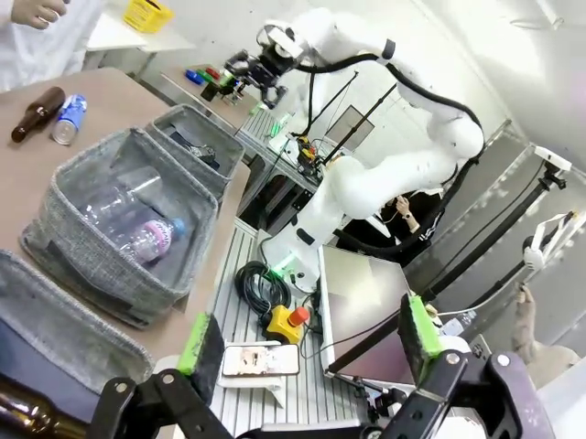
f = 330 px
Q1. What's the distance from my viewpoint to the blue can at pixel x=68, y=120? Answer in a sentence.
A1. By my estimate, the blue can at pixel x=68, y=120 is 0.49 m from the camera.

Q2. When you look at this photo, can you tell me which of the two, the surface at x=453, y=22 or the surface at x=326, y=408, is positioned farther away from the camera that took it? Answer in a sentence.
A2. When the surface at x=453, y=22 and the surface at x=326, y=408 are compared by camera distance, the farther is the surface at x=453, y=22.

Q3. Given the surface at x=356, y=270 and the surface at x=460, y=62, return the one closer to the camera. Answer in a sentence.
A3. Of the surface at x=356, y=270 and the surface at x=460, y=62, the one in front from the camera's view is the surface at x=356, y=270.

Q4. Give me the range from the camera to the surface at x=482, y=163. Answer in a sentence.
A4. The camera is separated from the surface at x=482, y=163 by 3.09 m.

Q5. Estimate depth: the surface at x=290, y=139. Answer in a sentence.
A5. The distance between the lens and the surface at x=290, y=139 is 1.91 m.

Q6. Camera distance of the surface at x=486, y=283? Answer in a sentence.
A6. Seen from the camera, the surface at x=486, y=283 lies at a depth of 2.52 m.

